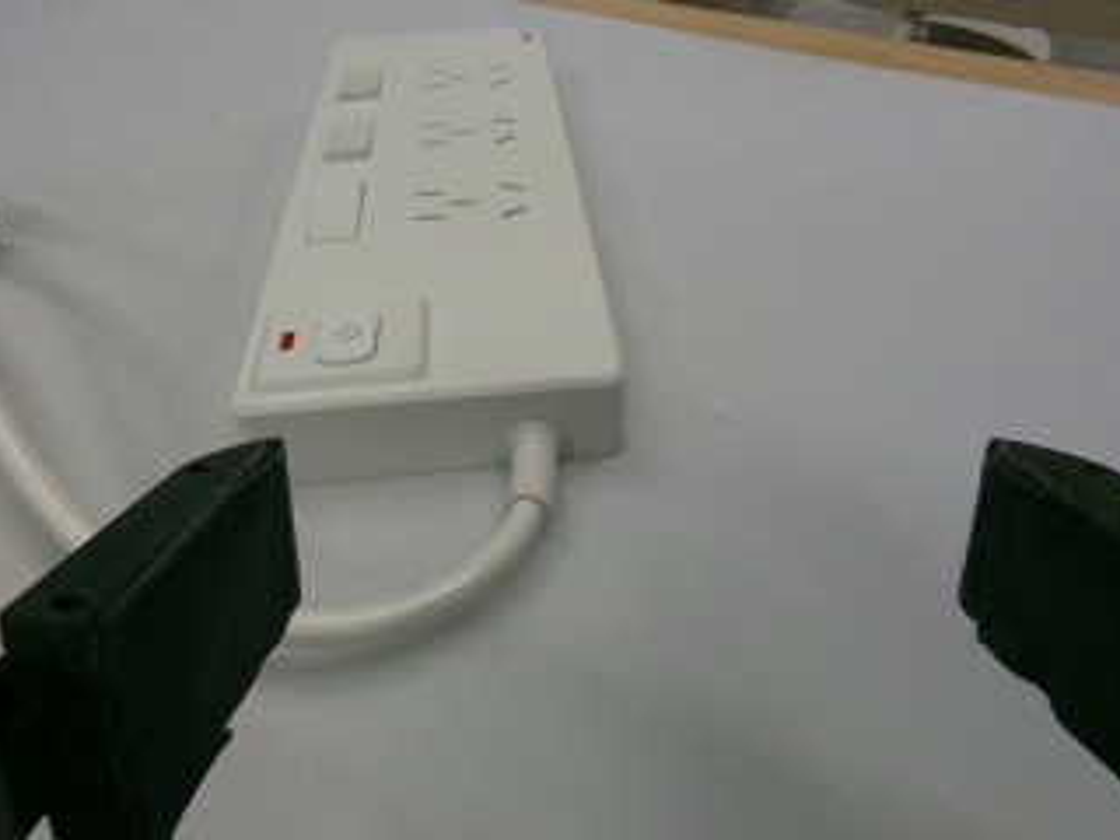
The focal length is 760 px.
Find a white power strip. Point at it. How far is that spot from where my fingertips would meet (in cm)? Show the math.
Where the fingertips would meet: pixel (618, 463), depth ≈ 11.2 cm
White power strip: pixel (432, 334), depth ≈ 17.6 cm
Forward = object depth − fingertip depth = 17.6 − 11.2 = 6.4 cm
Right of the fingertips ≈ -3.8 cm
Down from the fingertips ≈ -2.6 cm
Total distance = √(forward² + right² + down²) = √(6.4² + (-3.8)² + (-2.6)²) = 7.9 cm
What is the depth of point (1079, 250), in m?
0.234
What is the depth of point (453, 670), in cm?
14.3
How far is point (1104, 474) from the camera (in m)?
0.082
